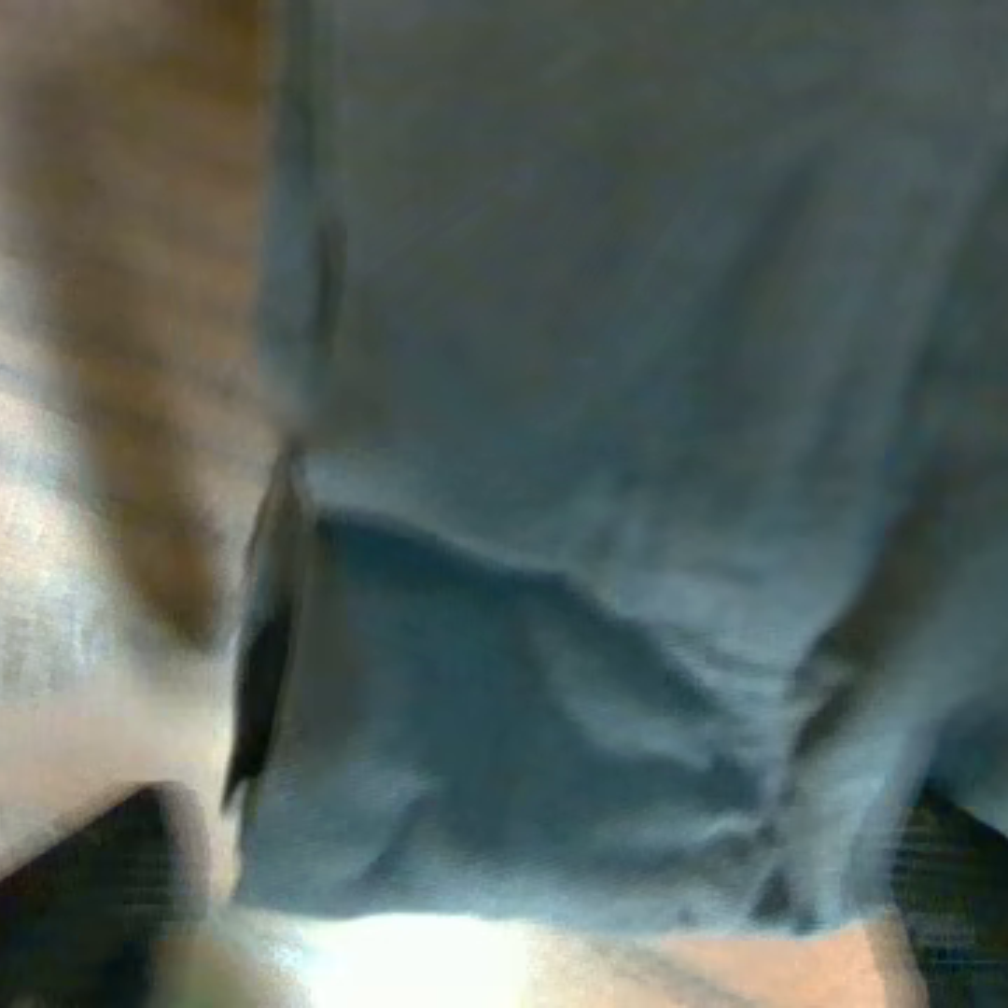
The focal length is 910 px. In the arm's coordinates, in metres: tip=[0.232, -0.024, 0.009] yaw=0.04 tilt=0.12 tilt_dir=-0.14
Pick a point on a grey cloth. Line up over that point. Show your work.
Grey cloth: at (847, 323)
Where the gripper would land: (514, 754)
Gap right in the picture ≈ 0.034 m
Gap up in the picture ≈ 0.048 m
Picture right, in the arm's axes = (cos(yaw), sin(yaw)) = (cos(0.04), sin(0.04)) = (0.999, 0.040)
Picture up, in the arm's axes = (-sin(yaw), cos(yaw)) = (-0.040, 0.999)
Move = gap right × picture right + gap up × picture up = 0.034 × (0.999, 0.040) + 0.048 × (-0.040, 0.999) = (0.032, 0.049) m
New position = tip + move = (0.232, -0.024) + (0.032, 0.049) = (0.264, 0.025) m
Distance to move = √(0.032² + 0.049²) = 0.059 m
Lined up to begin with (within 0.02 m)? 0.059 ≥ 0.02, so no
